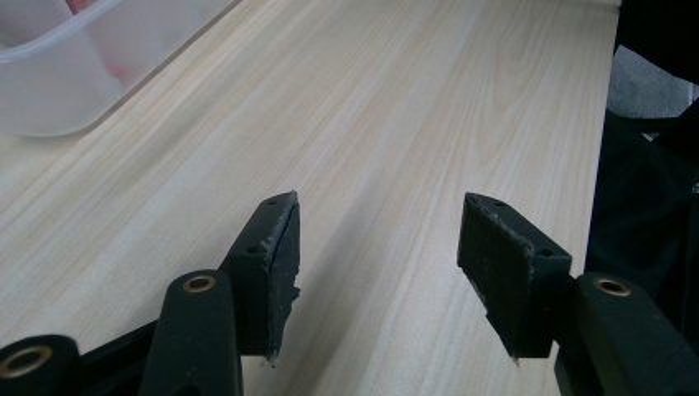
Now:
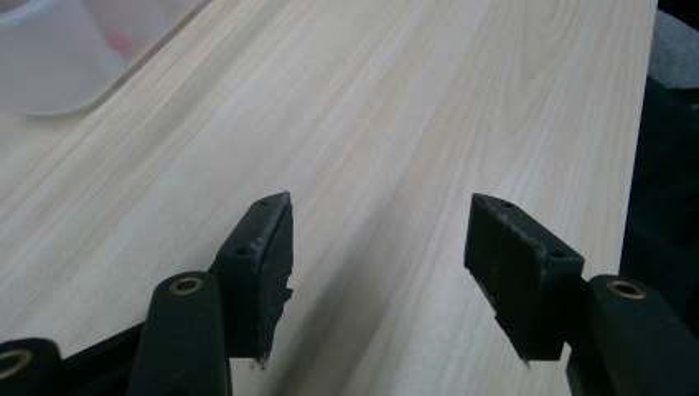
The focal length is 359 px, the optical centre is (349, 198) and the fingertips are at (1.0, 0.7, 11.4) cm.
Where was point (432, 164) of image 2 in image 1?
[411, 189]
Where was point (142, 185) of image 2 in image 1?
[135, 205]
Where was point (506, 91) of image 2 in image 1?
[480, 122]
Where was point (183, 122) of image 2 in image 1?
[176, 146]
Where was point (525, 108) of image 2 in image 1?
[496, 138]
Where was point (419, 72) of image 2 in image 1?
[400, 103]
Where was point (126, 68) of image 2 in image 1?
[123, 93]
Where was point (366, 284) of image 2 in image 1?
[354, 290]
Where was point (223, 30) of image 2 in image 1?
[216, 59]
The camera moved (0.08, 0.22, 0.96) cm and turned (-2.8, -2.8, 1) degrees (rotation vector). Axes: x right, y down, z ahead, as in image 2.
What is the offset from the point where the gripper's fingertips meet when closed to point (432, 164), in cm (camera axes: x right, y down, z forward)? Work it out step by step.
In image 1: (411, 189)
Lens distortion: small
Without the rotation = (411, 189) rotated by (2.8, 2.8, -1) degrees = (429, 170)
Parallax in y = 170 - 164 = 6 px, too small to triangulate
Estimated depth: about 16.3 cm
Right of the camera = (x - centre x) * depth / focal length = (432 - 349) * 16.3 / 359 = 3.8 cm
Down from the camera = (y - centre y) * depth / focal length = (164 - 198) * 16.3 / 359 = -1.5 cm
Offset = (right, down, depth) - fingertips = (3.8, -1.5, 16.3) - (1.0, 0.7, 11.4) = (2.8, -2.2, 4.9) cm
If I closed now, would that point be between the fingertips? no
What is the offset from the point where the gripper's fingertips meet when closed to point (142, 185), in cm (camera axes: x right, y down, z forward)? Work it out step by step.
In image 1: (135, 205)
Lens distortion: small
Without the rotation = (135, 205) rotated by (2.8, 2.8, -1) degrees = (158, 191)
Parallax in x = 158 - 142 = 16 px
Pixels from centre = 158 - 349 = -191 px
Depth = (focal length * move right - pixels from centre * move ahead) / parallax = (359 * 0.08 - (-191) * 0.96) / 16 = (28.72 - (-183.36)) / 16 = 212.08 / 16 = 13.3 cm
Right of the camera = (x - centre x) * depth / focal length = (142 - 349) * 13.3 / 359 = -7.7 cm
Down from the camera = (y - centre y) * depth / focal length = (185 - 198) * 13.3 / 359 = -0.5 cm
Offset = (right, down, depth) - fingertips = (-7.7, -0.5, 13.3) - (1.0, 0.7, 11.4) = (-8.7, -1.2, 1.9) cm
If I closed now, would that point be between the fingertips? no
